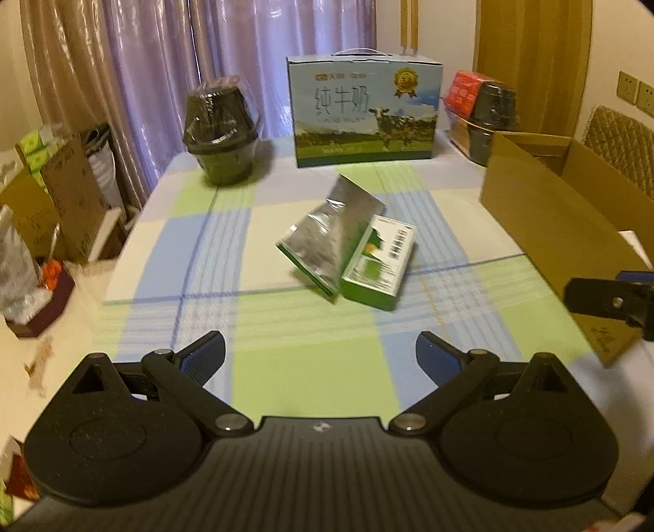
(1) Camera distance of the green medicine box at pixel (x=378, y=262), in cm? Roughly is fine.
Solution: 33 centimetres
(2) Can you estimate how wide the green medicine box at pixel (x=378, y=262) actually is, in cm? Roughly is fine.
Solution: 6 centimetres
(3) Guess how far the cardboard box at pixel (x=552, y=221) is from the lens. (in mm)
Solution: 298 millimetres
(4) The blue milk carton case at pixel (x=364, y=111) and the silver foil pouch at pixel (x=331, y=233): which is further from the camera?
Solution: The blue milk carton case
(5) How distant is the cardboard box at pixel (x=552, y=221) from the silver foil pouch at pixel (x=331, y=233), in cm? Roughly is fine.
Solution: 28 centimetres
